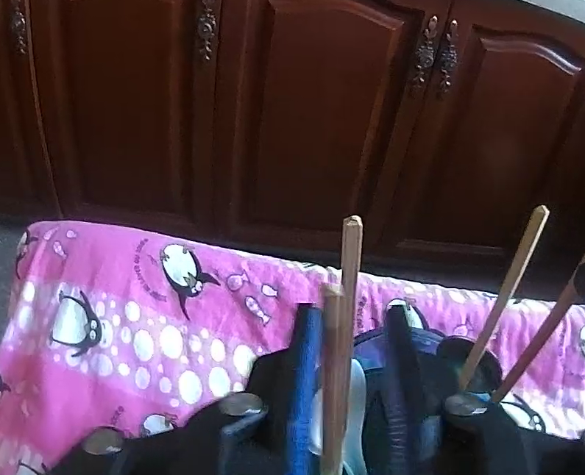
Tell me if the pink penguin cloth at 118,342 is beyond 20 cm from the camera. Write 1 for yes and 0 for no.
1
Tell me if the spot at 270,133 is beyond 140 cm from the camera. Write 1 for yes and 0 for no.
0
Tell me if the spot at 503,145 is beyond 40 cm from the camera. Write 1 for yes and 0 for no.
1
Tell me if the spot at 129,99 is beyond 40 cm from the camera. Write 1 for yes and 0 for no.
1
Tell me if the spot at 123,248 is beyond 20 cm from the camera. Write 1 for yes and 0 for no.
1
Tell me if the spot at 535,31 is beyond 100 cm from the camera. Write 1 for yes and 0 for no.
0
